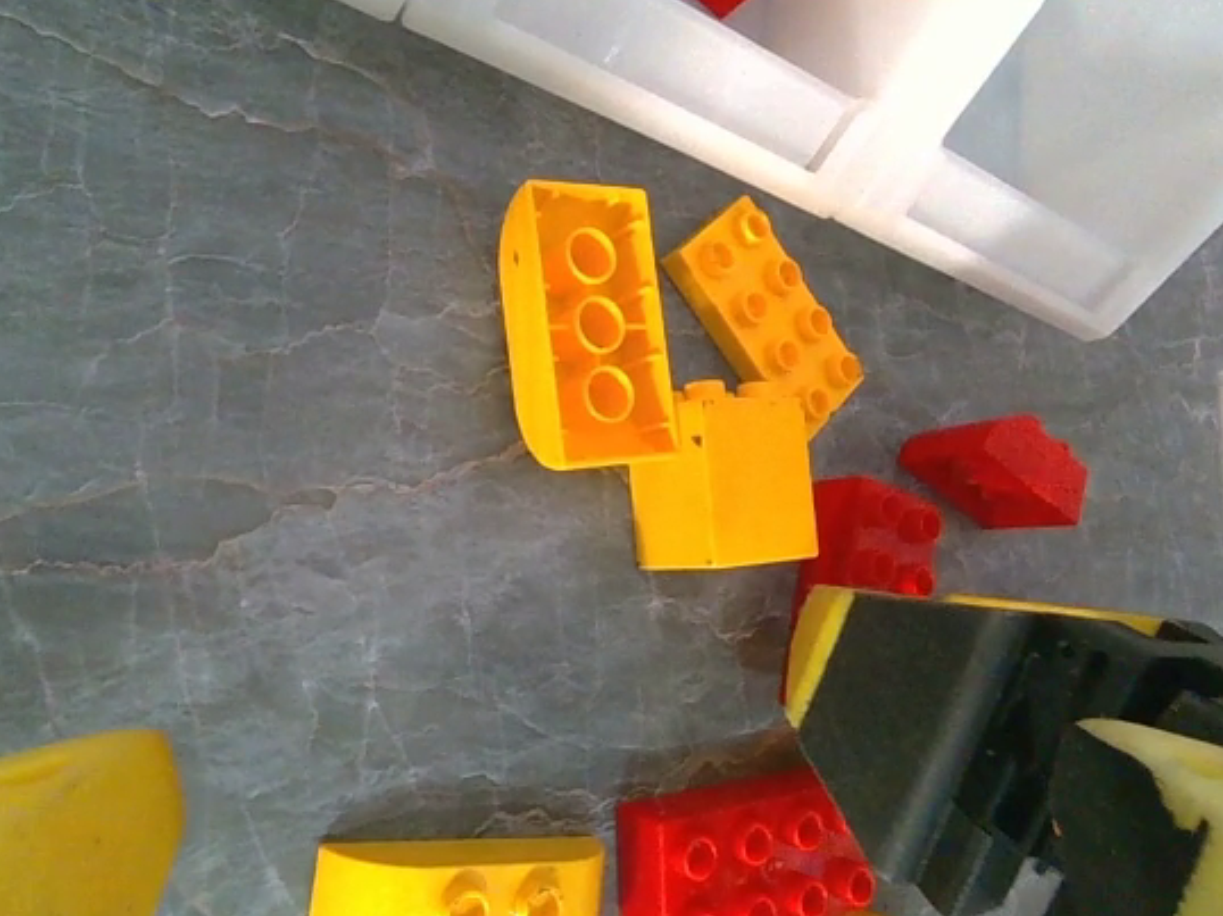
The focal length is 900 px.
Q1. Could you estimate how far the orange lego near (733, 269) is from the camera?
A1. Approximately 234 millimeters.

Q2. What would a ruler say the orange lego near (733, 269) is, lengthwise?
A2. Around 61 millimeters, longest side.

